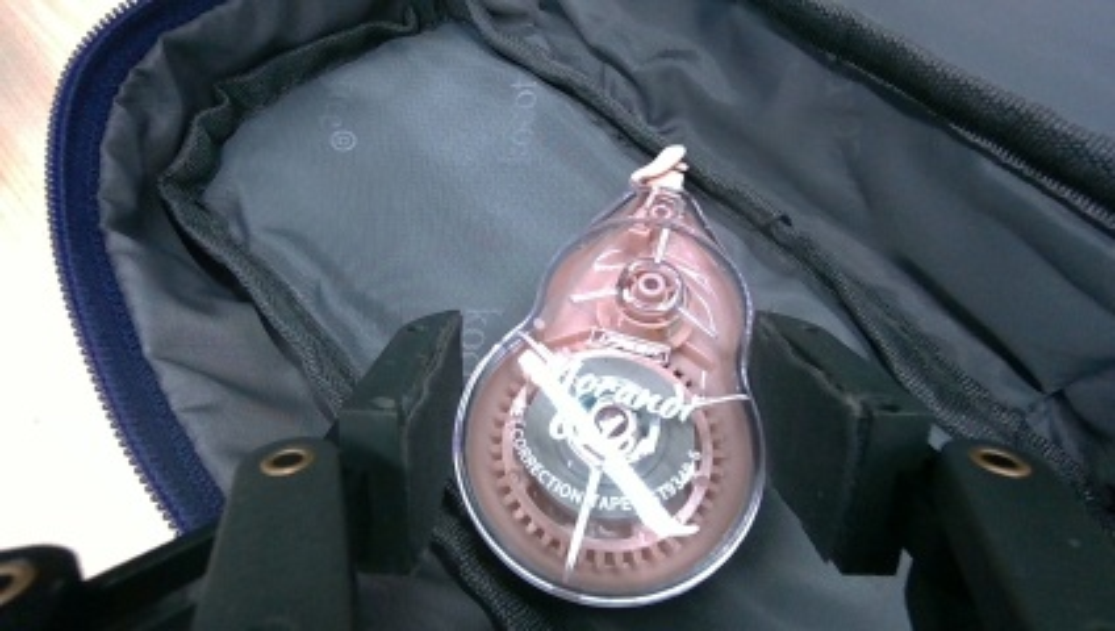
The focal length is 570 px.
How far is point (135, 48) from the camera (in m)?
0.118
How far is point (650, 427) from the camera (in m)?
0.080
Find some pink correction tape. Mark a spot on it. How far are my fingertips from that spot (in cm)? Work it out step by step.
Where the fingertips would meet: at (601, 348), depth ≈ 11.2 cm
Pink correction tape: at (608, 437), depth ≈ 7.9 cm
Ahead = object depth − fingertip depth = 7.9 − 11.2 = -3.3 cm
Right of the fingertips ≈ -0.2 cm
Down from the fingertips ≈ 1.0 cm
Straight-line distance = √(ahead² + right² + down²) = √((-3.3)² + (-0.2)² + 1.0²) = 3.5 cm
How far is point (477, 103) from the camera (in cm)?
15.0
